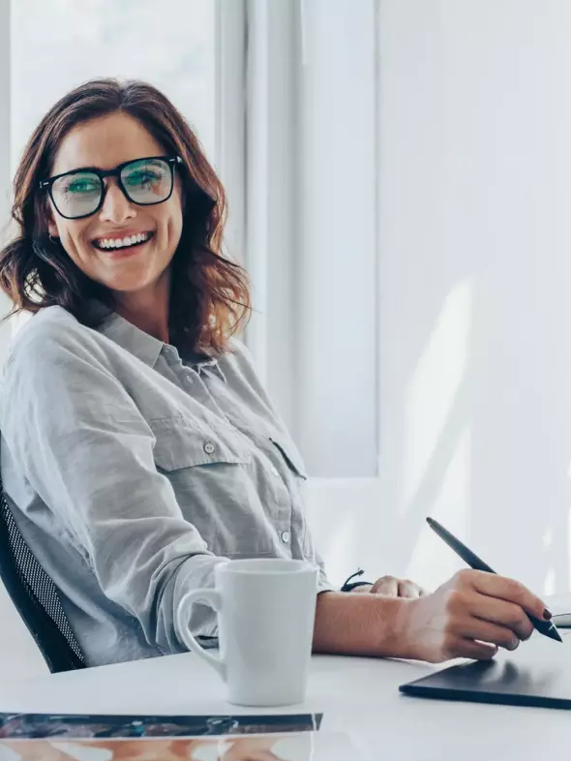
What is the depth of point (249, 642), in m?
1.526
